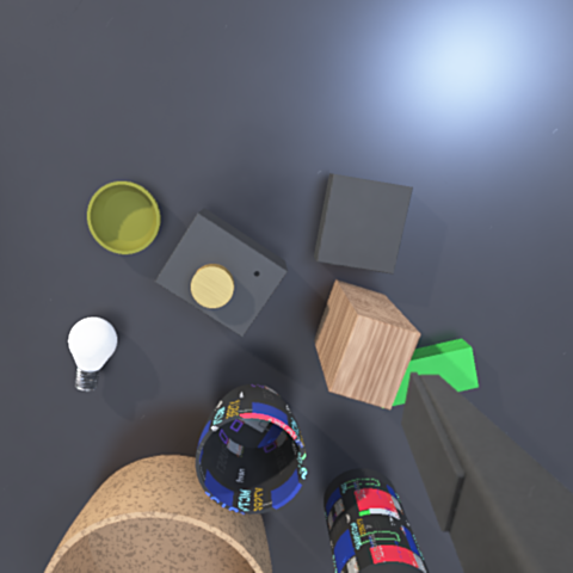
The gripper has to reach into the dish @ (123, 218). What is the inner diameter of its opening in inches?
1.9

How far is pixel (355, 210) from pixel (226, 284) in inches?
4.1

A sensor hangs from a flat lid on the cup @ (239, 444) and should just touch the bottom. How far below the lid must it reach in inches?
2.7

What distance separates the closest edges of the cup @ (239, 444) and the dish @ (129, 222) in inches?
4.9

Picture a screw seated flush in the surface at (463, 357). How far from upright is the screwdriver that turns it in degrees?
0

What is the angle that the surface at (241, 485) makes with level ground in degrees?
85

